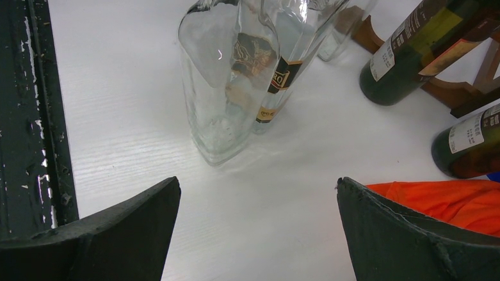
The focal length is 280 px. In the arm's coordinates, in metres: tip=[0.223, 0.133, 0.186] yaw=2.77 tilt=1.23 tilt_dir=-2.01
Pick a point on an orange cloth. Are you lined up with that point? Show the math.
Orange cloth: pixel (483, 206)
Where the gripper would land if it went straight down: (227, 217)
Offset right in the picture ≈ 0.300 m
Offset up in the picture ≈ 0.013 m
Picture right, in the arm's axes = (cos(yaw), sin(yaw)) = (cos(2.77), sin(2.77)) = (-0.932, 0.363)
Picture up, in the arm's axes = (-sin(yaw), cos(yaw)) = (-0.363, -0.932)
Move = offset right * picture right + offset up * picture up = 0.300 * (-0.932, 0.363) + 0.013 * (-0.363, -0.932) = (-0.284, 0.097) m
Target = tip + move = (0.223, 0.133) + (-0.284, 0.097) = (-0.061, 0.230) m
Length of the move = sqrt((-0.284)^2 + 0.097^2) = 0.300 m
Lined up (within 0.02 m)? 0.300 >= 0.02, so no
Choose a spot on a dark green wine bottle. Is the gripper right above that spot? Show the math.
Dark green wine bottle: pixel (451, 22)
Where the gripper would land if it went straight down: (227, 217)
Offset right in the picture ≈ 0.193 m
Offset up in the picture ≈ 0.171 m
Picture right, in the arm's axes = (cos(yaw), sin(yaw)) = (cos(2.77), sin(2.77)) = (-0.932, 0.363)
Picture up, in the arm's axes = (-sin(yaw), cos(yaw)) = (-0.363, -0.932)
Move = offset right * picture right + offset up * picture up = 0.193 * (-0.932, 0.363) + 0.171 * (-0.363, -0.932) = (-0.242, -0.089) m
Target = tip + move = (0.223, 0.133) + (-0.242, -0.089) = (-0.019, 0.044) m
Length of the move = sqrt((-0.242)^2 + (-0.089)^2) = 0.258 m
Lined up (within 0.02 m)? 0.258 >= 0.02, so no
